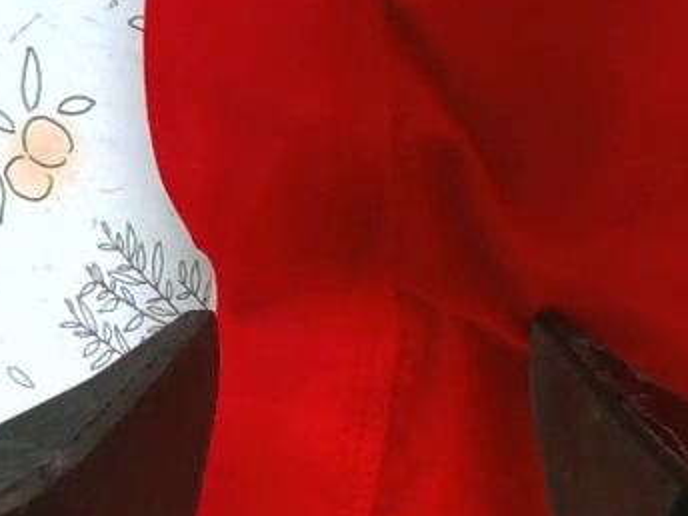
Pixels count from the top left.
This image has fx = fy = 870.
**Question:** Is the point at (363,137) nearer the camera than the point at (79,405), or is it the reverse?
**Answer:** the point at (79,405)

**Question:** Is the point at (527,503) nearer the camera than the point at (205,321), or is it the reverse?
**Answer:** the point at (205,321)

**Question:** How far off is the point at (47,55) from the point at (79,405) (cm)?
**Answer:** approx. 7.5 cm

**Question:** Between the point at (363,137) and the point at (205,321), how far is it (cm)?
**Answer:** approx. 4.0 cm

